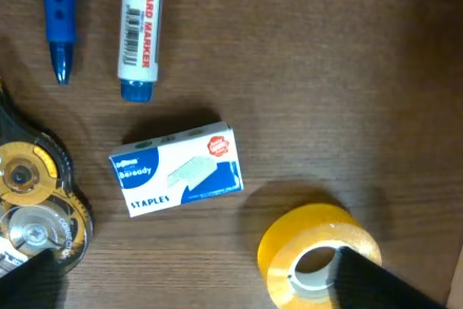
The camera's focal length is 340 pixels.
Query: Measure how far the blue pen near (57, 29) and the tape roll near (317, 227) are from each other. A rough figure will do.
Result: The distance is about 5 in.
Query: Measure how far the box near (176, 169) and the white marker near (141, 26) are from each other. A rough figure will do.
Result: The distance is about 2 in.
Query: The tape roll near (317, 227) is how far from the camera? A rough figure will do.
Result: Somewhere near 6 in.
Query: How long is the box near (176, 169) at its longest point? A rough figure will do.
Result: It's about 2 in long.
Query: Would a 2 in slot accommodate the box near (176, 169) widthwise?
Result: yes
